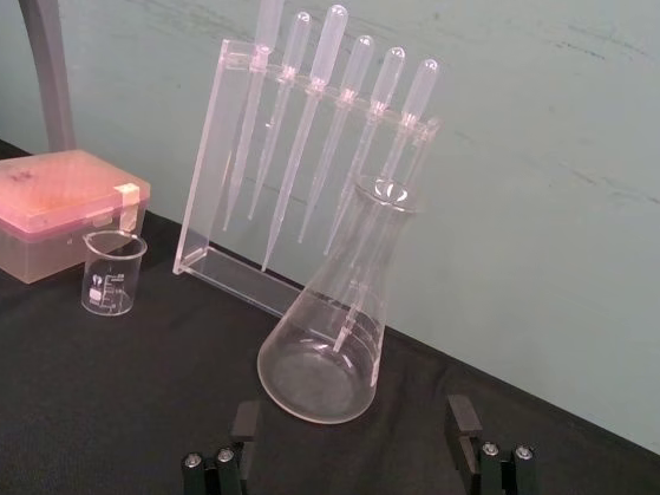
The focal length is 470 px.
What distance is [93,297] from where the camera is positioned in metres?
0.31

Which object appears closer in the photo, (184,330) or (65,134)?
(184,330)

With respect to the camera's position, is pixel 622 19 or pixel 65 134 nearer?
pixel 65 134

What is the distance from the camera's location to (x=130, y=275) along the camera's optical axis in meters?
0.32

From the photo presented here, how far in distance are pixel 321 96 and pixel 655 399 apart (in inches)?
23.84

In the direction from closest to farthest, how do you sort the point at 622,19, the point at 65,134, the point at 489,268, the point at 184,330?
the point at 184,330 → the point at 65,134 → the point at 622,19 → the point at 489,268

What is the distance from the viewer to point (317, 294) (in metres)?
0.30

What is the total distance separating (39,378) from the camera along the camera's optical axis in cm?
26.0

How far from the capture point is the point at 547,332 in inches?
24.80

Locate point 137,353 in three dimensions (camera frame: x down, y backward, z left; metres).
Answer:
(0.069, -0.299, 0.125)

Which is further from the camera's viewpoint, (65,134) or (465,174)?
(465,174)

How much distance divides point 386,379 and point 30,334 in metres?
0.25

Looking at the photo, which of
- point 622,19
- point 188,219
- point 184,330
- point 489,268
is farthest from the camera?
point 489,268

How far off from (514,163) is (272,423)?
447 mm

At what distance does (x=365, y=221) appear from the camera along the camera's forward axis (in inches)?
10.34

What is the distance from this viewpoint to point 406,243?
0.66m

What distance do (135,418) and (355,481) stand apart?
132 millimetres

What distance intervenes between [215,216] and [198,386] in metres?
0.18

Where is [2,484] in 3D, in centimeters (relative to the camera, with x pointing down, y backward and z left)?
(10.8, -20.7, 14.8)

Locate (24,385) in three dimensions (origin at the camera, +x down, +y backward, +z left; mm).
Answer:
(76, -253, 169)

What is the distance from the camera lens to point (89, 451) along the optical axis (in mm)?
233

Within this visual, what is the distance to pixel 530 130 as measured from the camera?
1.836 feet

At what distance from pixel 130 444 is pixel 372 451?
144mm
